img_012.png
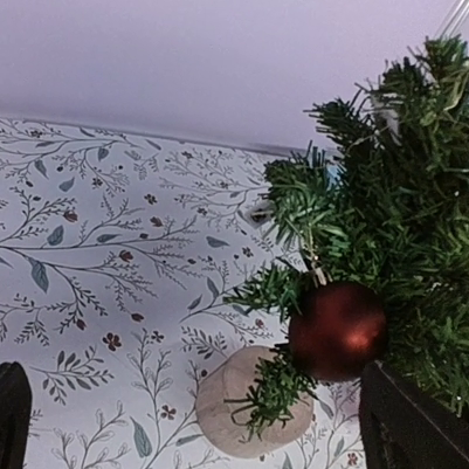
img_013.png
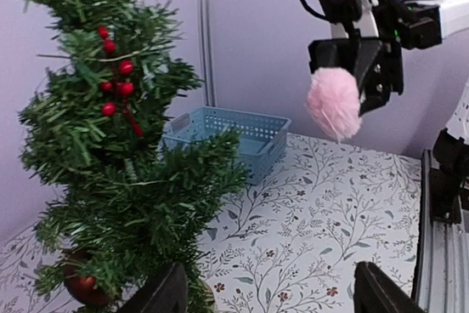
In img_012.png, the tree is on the right.
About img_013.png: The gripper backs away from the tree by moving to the right.
